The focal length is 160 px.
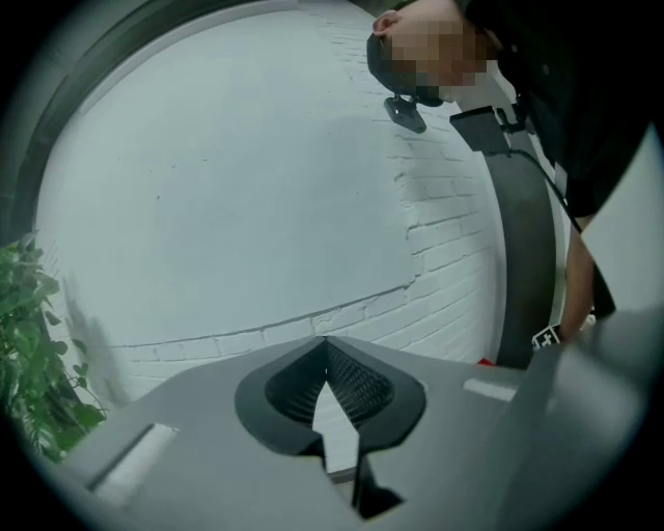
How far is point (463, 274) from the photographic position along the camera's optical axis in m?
0.413

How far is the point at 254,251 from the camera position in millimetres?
301

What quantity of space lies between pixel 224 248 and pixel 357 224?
28.8 centimetres

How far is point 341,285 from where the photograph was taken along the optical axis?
34.1 cm

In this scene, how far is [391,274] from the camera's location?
1.189 feet

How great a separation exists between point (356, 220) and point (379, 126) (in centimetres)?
28.2

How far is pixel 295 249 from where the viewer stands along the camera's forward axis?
0.316m

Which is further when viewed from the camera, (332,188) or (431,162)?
(431,162)

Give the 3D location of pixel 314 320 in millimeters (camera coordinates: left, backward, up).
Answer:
(39, -339, -128)

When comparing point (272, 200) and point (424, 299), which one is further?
point (424, 299)

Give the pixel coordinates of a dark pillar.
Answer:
(524, 271)

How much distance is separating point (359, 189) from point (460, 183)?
1.217 ft

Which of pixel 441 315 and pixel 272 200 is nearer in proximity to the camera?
pixel 272 200

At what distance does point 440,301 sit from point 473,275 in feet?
0.582

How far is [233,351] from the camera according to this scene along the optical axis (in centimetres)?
30.7

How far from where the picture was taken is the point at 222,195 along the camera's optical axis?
277 millimetres

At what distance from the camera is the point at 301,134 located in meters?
0.296

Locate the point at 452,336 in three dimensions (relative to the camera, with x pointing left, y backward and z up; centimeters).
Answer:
(-41.1, -42.9, -24.8)
